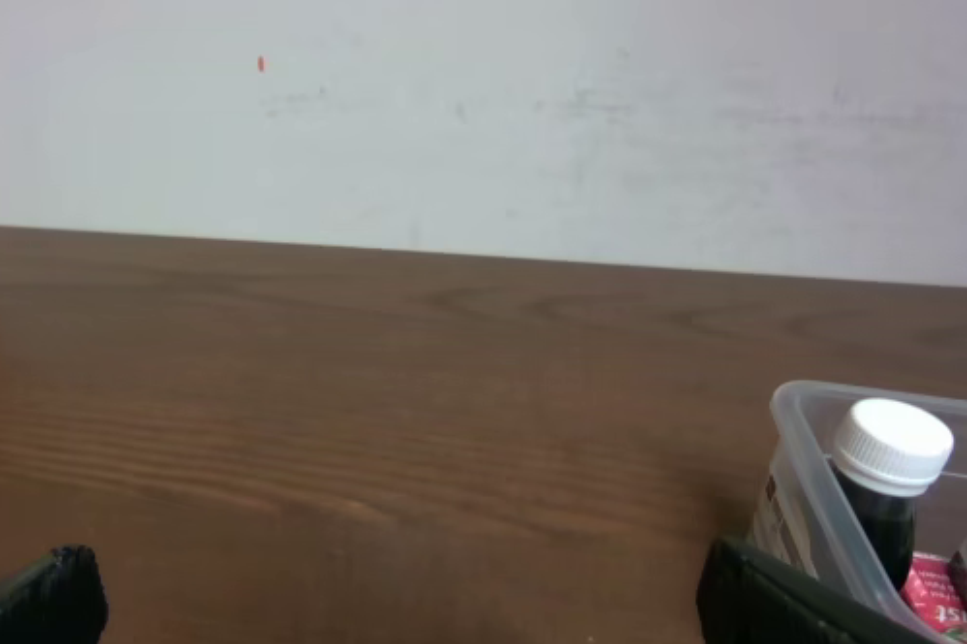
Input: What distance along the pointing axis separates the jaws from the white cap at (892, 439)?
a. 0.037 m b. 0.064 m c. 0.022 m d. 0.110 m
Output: d
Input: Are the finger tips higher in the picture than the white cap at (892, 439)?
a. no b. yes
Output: a
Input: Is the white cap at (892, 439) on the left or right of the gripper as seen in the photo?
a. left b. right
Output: b
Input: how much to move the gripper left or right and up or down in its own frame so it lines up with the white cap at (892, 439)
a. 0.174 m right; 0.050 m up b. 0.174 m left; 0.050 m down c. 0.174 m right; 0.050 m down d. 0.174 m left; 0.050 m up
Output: c
